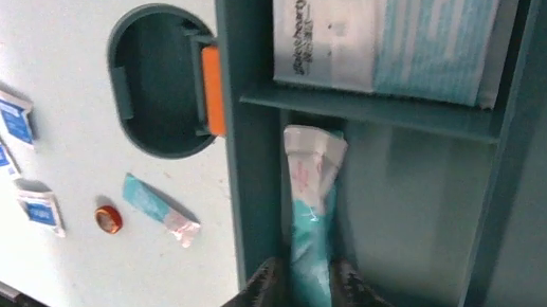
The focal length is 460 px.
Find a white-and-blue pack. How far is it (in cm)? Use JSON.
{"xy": [385, 20], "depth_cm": 11.9}
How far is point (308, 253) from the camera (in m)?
0.176
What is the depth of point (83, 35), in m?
0.316
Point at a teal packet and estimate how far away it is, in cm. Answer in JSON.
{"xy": [313, 234], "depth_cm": 17.1}
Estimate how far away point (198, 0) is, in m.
0.267
